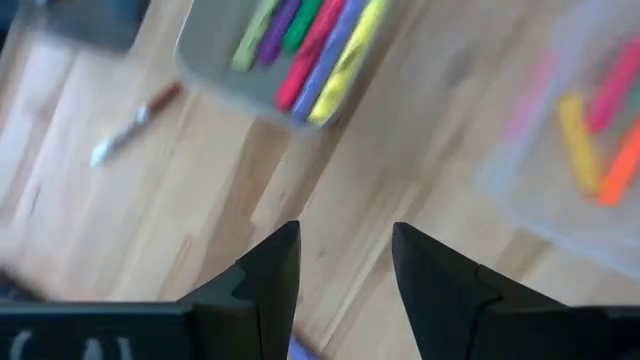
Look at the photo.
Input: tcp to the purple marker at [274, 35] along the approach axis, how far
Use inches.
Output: Around 9.2 in forward.
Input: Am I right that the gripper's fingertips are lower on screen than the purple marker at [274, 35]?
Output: Yes.
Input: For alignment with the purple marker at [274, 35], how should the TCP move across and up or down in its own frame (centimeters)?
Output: It's 5.6 cm left and 8.3 cm up.
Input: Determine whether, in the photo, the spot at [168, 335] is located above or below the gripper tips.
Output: In the photo, the spot at [168, 335] is below the gripper tips.
